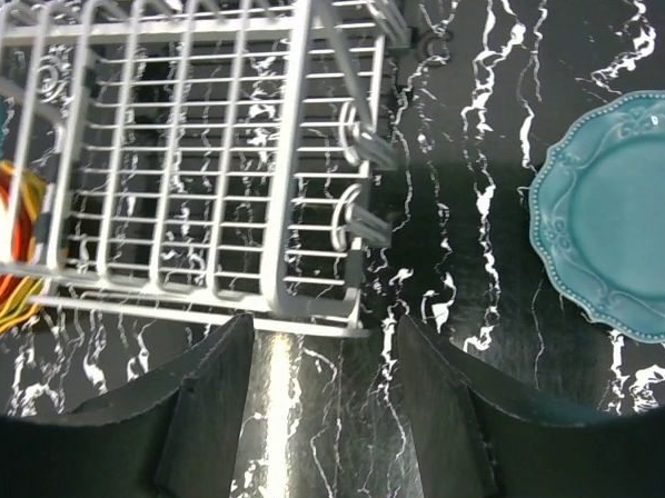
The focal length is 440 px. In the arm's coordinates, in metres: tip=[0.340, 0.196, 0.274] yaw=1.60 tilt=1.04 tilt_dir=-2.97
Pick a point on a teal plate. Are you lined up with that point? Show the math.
Teal plate: pixel (619, 215)
Going straight down, the gripper lands at: (395, 332)
Gap right in the picture ≈ 0.192 m
Gap up in the picture ≈ 0.095 m
Picture right, in the arm's axes = (cos(yaw), sin(yaw)) = (cos(1.60), sin(1.60)) = (-0.029, 1.000)
Picture up, in the arm's axes = (-sin(yaw), cos(yaw)) = (-1.000, -0.029)
Move = gap right × picture right + gap up × picture up = 0.192 × (-0.029, 1.000) + 0.095 × (-1.000, -0.029) = (-0.101, 0.189) m
Goal = tip + move = (0.340, 0.196) + (-0.101, 0.189) = (0.239, 0.385) m
Length of the move = √((-0.101)² + 0.189²) = 0.214 m
Lined up (within 0.02 m)? 0.214 ≥ 0.02, so no
